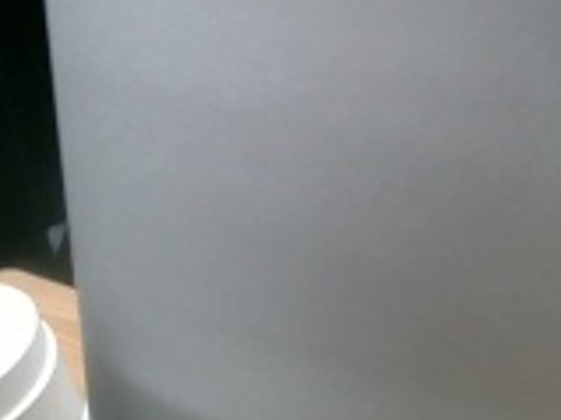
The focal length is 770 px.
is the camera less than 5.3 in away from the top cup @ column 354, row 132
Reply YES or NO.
YES

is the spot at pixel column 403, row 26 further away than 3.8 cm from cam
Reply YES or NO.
YES

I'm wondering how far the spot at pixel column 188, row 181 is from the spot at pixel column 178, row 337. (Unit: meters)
0.018 m

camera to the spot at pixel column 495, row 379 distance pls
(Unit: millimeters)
77 mm

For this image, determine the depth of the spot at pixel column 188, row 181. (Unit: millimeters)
72 mm

